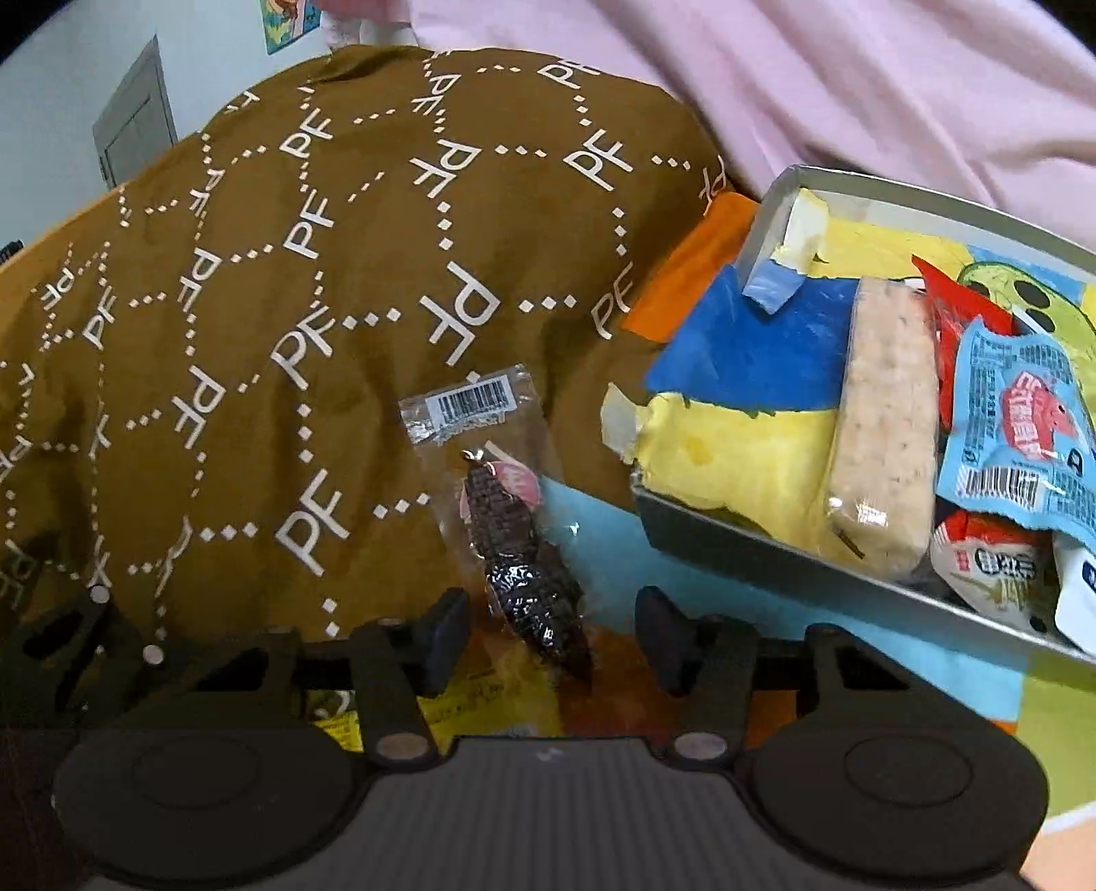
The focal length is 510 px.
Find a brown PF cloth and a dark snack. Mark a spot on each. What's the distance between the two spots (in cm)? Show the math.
Brown PF cloth: pixel (309, 309), depth ≈ 19.2 cm
Dark snack: pixel (528, 549), depth ≈ 16.2 cm
Difference across the image ≈ 13.5 cm
Depth difference = 19.2 - 16.2 = 3.0 cm
Distance = sqrt(difference across the image^2 + depth difference^2) = sqrt(13.5^2 + 3.0^2) = 13.8 cm
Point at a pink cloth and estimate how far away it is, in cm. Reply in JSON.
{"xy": [788, 83], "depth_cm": 20.5}
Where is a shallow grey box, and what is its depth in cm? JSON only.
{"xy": [775, 549], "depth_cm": 11.8}
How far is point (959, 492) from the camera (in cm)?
11.2
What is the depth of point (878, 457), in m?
0.123
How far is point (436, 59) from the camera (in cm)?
21.9
